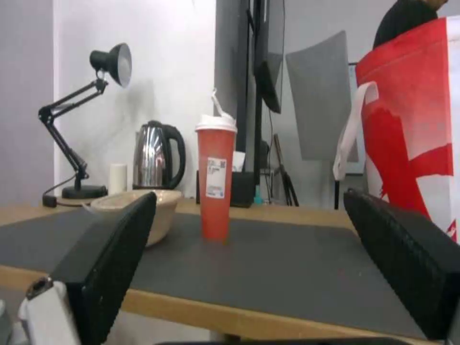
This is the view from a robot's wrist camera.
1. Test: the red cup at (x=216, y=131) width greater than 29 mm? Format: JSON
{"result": true}
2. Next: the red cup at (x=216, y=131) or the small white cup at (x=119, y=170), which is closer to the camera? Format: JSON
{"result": "red cup"}
